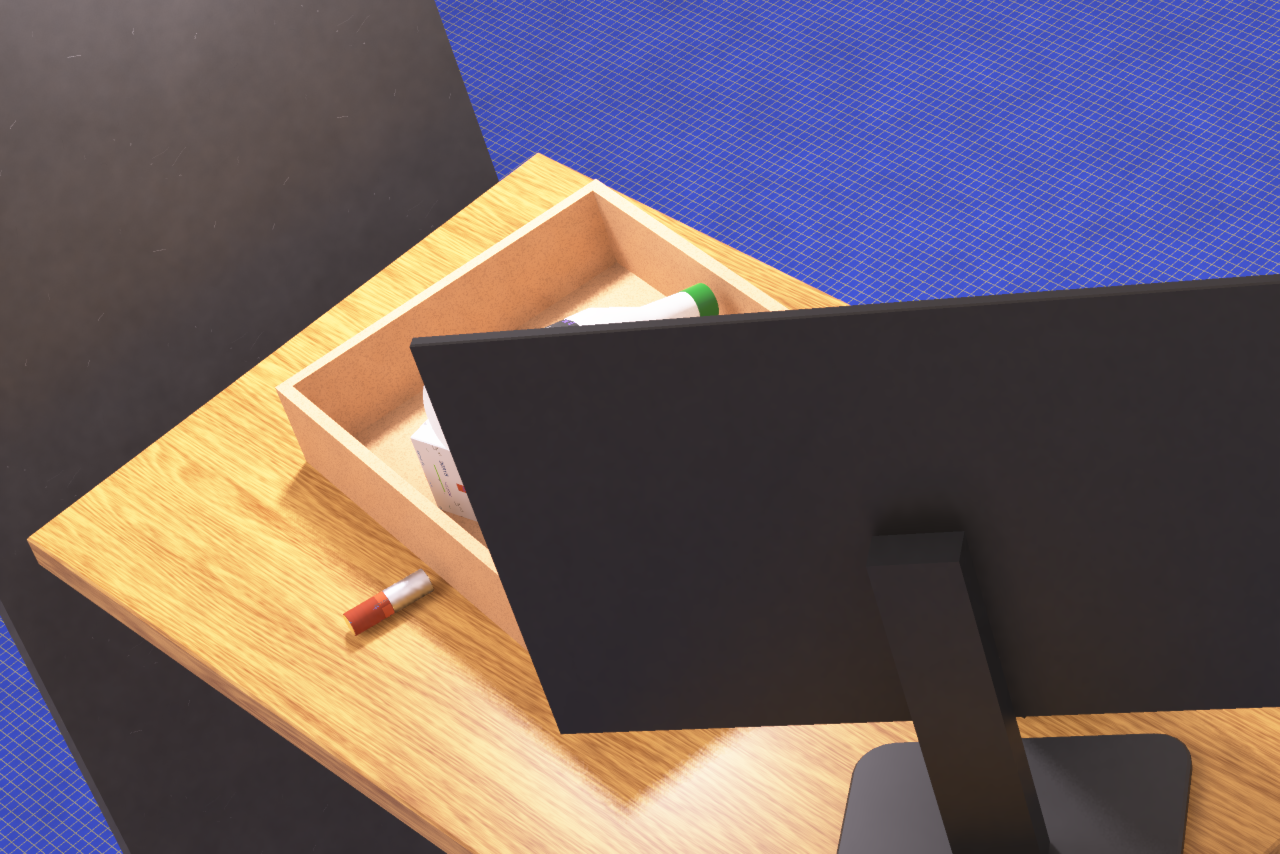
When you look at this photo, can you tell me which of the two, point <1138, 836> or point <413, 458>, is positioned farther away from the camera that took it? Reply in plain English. That's point <413, 458>.
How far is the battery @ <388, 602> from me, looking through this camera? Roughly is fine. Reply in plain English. Its depth is about 2.6 m.
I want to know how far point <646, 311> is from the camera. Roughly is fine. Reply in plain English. Maybe 2.7 m.
